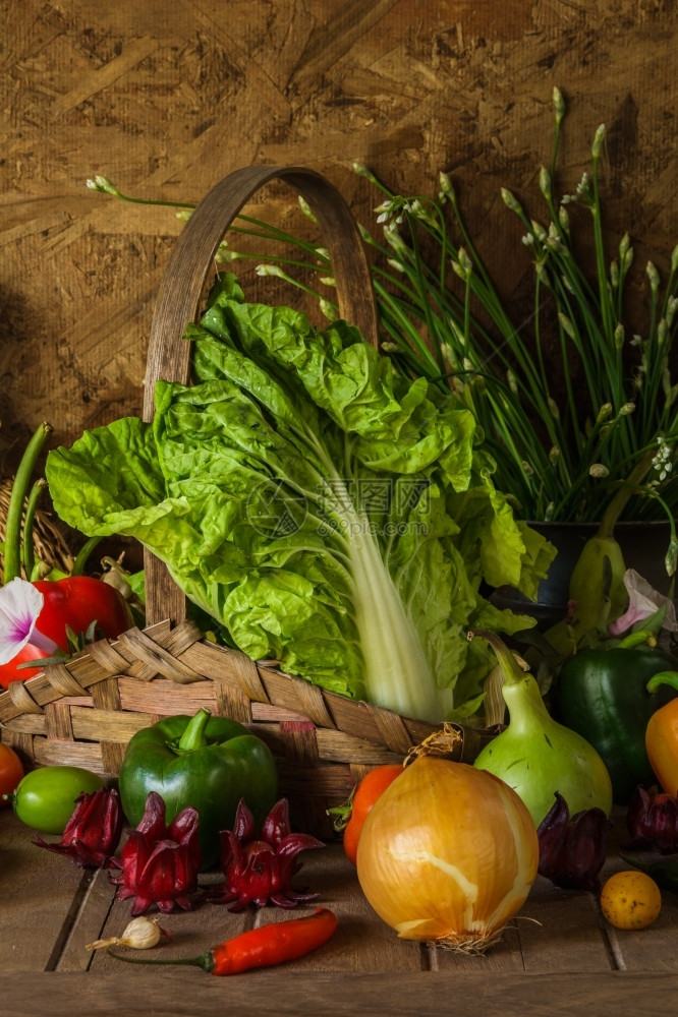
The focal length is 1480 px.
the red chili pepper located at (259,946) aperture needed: 1.8 centimeters.
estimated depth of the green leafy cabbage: 83.6 centimeters.
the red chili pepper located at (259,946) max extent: 10.6 centimeters.
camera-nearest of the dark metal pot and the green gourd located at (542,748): The green gourd.
